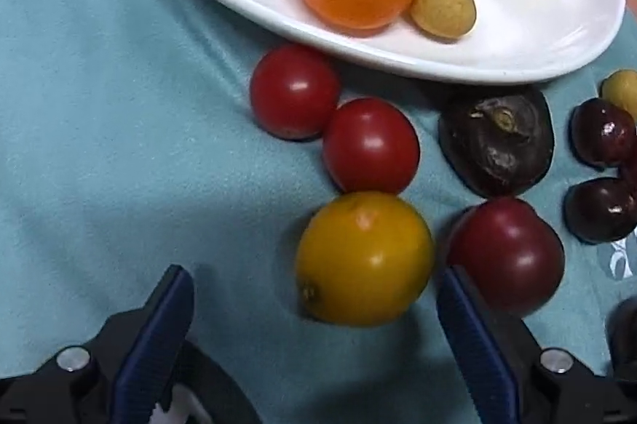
If the arms must not cross, with one working from the image's left and the other from its right, which object goes to the right arm, the dark red plum or the yellow-orange fruit seen at 363,257? Format: JSON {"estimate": "the dark red plum"}
To help a person at the camera spot the dark red plum, should I tell them it's left or right of the yellow-orange fruit seen at 363,257? Format: JSON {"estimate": "right"}
If the arm reached for the image centre instead of the teal cloth seen at 23,130, which way would it need to shift to reach the teal cloth seen at 23,130, left or right? Format: JSON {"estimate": "left"}
